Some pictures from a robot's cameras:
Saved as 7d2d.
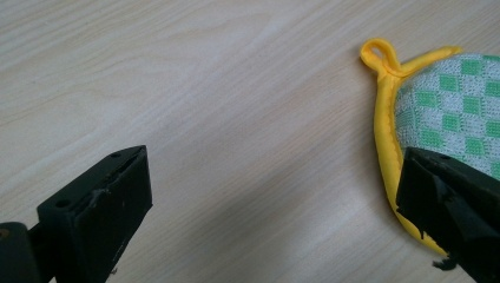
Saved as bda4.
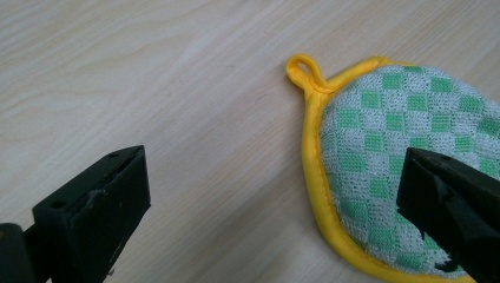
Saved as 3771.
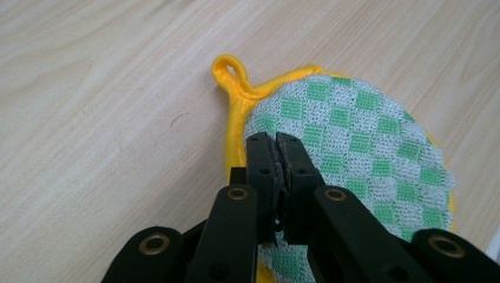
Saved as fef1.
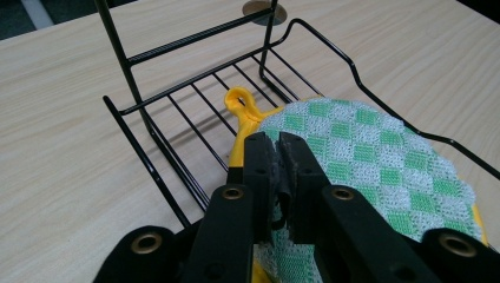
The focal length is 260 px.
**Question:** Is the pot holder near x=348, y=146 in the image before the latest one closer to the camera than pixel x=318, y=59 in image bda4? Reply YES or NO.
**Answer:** YES

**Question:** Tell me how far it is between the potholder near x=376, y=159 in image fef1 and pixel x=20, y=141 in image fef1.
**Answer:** about 223 mm

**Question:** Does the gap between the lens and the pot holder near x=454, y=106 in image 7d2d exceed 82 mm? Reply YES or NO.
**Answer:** YES

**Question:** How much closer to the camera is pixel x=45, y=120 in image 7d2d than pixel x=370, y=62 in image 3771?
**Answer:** 23 mm

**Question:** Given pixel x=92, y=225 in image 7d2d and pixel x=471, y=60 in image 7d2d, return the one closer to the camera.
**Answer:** pixel x=92, y=225 in image 7d2d

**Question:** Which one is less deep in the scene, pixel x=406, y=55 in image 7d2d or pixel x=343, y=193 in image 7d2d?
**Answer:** pixel x=343, y=193 in image 7d2d

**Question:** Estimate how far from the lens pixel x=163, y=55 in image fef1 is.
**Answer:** about 228 mm

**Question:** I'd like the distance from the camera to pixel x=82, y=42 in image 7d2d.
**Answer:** about 156 mm

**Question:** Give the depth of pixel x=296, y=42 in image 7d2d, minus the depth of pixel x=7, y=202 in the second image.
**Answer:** 38 mm

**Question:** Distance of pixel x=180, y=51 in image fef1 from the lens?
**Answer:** about 234 mm

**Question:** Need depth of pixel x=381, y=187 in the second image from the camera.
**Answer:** about 119 mm

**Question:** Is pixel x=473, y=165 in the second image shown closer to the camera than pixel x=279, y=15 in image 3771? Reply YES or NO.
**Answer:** YES

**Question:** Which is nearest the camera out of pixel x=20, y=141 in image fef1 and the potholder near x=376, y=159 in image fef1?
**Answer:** the potholder near x=376, y=159 in image fef1

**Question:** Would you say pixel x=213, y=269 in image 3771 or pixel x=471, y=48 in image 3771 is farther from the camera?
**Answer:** pixel x=471, y=48 in image 3771

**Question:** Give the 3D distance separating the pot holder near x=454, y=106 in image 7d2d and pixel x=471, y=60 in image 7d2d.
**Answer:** about 32 mm

